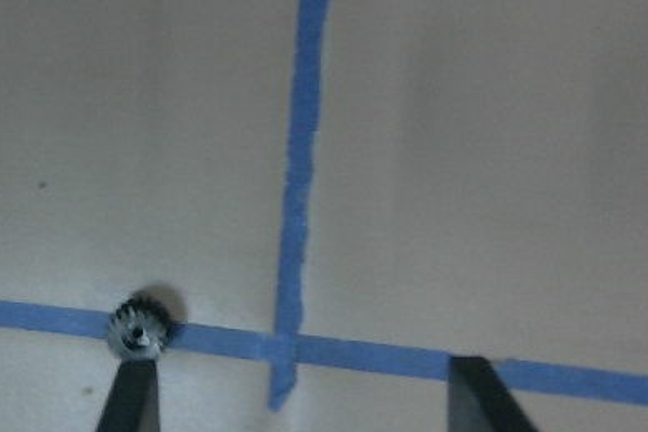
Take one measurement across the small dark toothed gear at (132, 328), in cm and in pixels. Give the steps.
Real span ≈ 2.3 cm
Edges: (108, 328), (171, 328)
Apparent span = 171 - 108 = 63 px
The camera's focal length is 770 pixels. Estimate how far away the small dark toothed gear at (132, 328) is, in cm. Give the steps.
Depth = focal length × real span / apparent span = 770 × 2.3 / 63 = 28.1 cm
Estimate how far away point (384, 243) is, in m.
0.256
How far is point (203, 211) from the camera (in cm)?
26.8
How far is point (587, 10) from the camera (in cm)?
24.0
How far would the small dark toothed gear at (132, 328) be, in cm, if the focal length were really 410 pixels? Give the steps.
Depth = focal length × real span / apparent span = 410 × 2.3 / 63 = 15.0 cm
